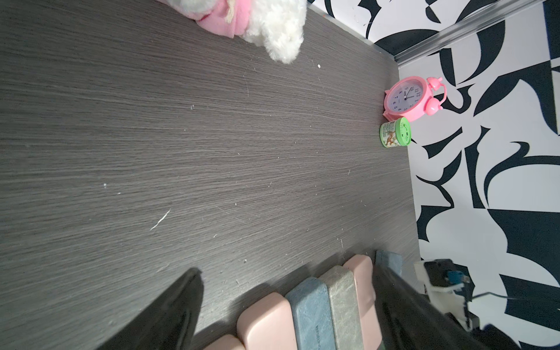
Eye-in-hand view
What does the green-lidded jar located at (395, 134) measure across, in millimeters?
I'd put it at 79 millimeters.
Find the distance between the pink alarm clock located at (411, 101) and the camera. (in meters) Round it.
Maybe 0.50 meters.
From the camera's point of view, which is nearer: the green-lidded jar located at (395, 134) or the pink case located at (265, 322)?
The pink case is closer.
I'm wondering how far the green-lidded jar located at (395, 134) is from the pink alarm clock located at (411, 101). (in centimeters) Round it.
Approximately 9 centimeters.
